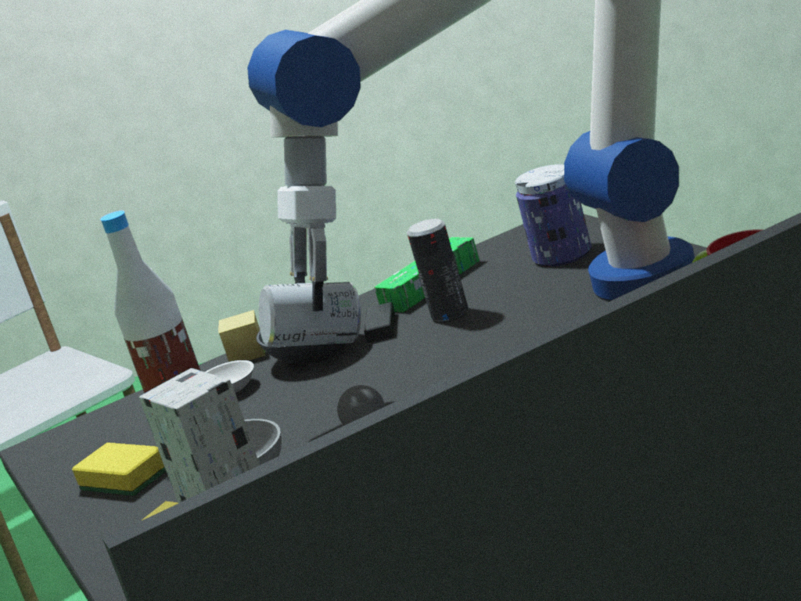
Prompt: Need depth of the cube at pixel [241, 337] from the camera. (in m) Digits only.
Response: 2.03

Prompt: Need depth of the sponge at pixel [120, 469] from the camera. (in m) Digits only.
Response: 1.73

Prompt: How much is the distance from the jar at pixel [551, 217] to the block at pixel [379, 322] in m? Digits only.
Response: 0.28

